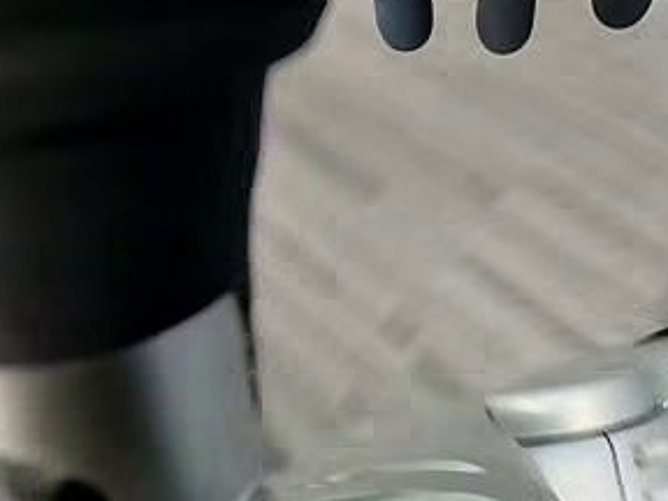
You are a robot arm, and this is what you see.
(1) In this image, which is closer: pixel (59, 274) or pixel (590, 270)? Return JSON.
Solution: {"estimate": "pixel (59, 274)"}
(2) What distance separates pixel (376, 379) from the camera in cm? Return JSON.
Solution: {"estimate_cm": 75.9}
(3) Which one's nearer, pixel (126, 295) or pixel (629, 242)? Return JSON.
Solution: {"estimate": "pixel (126, 295)"}
